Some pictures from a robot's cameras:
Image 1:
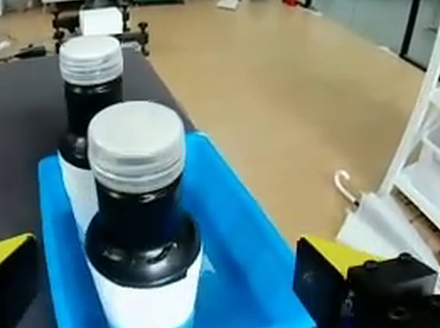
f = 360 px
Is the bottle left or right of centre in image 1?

Left

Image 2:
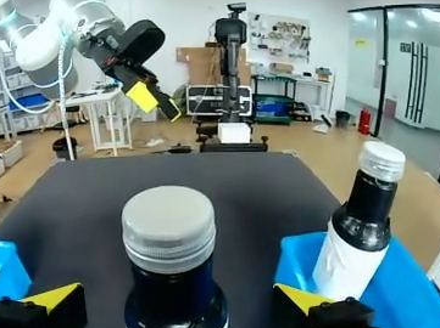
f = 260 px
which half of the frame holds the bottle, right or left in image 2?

Right

